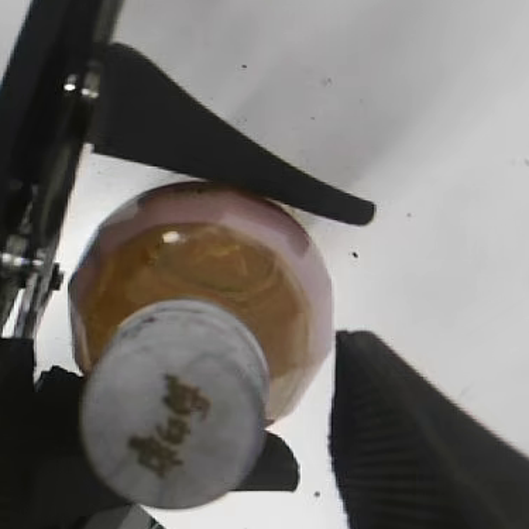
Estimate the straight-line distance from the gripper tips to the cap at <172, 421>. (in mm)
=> approximately 18 mm
